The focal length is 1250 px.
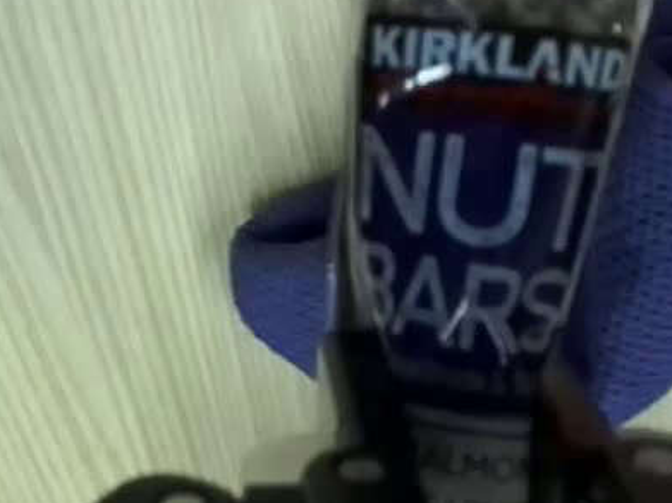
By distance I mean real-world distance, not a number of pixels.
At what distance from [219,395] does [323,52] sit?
5.70 inches

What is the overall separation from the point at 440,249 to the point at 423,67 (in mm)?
22

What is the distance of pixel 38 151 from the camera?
0.395 metres

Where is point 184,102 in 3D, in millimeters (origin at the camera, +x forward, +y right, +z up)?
(392, -48, 47)

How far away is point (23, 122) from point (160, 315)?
0.090m

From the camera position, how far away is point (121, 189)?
0.408 meters

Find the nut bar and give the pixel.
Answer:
(488, 181)

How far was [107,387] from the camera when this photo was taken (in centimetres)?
45.7

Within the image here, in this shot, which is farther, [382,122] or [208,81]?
[208,81]

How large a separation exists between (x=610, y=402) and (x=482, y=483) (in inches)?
8.75

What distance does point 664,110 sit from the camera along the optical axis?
326mm

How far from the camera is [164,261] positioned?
42.7 cm

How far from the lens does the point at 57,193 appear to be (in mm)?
405

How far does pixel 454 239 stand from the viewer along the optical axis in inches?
5.87

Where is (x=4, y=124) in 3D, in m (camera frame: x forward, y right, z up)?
(0.387, -0.105, 0.040)

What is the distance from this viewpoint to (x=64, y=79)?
381 millimetres
